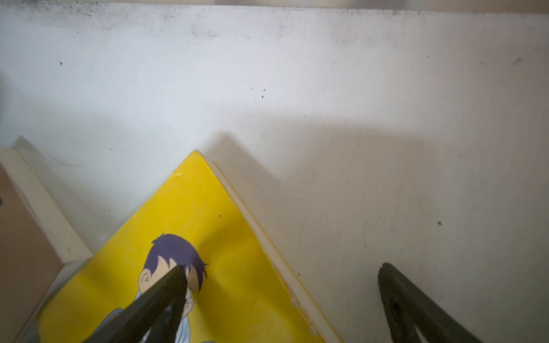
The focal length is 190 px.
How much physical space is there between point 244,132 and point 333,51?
8.1 centimetres

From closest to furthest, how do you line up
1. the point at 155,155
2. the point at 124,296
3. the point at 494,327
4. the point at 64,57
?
the point at 494,327
the point at 124,296
the point at 155,155
the point at 64,57

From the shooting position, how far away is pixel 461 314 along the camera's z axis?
0.09m

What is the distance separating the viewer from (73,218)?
0.15 m

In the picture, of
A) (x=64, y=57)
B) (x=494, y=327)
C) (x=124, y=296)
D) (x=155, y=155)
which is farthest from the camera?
(x=64, y=57)

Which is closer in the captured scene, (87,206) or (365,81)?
(365,81)

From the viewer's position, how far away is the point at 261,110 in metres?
0.14

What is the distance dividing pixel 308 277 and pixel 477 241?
8.6cm

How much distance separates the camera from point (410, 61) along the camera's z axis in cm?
12.0

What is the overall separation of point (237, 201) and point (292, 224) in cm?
3.6

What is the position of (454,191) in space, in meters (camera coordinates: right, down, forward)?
(0.093, 0.011, 0.101)

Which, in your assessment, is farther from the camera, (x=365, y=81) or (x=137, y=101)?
(x=137, y=101)

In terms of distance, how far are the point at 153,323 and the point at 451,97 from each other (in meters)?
0.18

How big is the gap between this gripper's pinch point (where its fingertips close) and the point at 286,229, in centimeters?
2.7

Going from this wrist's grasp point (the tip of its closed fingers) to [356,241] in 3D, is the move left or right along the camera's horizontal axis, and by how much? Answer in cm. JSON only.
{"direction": "right", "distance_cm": 4.3}

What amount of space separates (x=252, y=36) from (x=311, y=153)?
10.0 centimetres

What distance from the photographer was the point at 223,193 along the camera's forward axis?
0.11m

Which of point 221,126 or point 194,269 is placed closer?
point 194,269

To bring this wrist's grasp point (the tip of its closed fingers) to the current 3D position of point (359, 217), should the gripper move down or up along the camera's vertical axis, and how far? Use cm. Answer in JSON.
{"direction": "up", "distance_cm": 2.4}

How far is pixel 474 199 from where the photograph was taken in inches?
3.89

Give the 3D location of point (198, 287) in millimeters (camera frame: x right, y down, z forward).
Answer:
(-41, 57, 99)

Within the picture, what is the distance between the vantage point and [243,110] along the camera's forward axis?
0.452 ft

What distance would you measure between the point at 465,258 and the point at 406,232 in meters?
0.03

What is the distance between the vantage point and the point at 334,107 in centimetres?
12.4

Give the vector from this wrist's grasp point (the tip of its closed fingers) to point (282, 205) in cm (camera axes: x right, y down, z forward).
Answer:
(0.2, -2.9, 2.4)

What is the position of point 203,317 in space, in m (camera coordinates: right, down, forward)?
(-0.038, 0.069, 0.095)

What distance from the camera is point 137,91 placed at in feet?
0.53
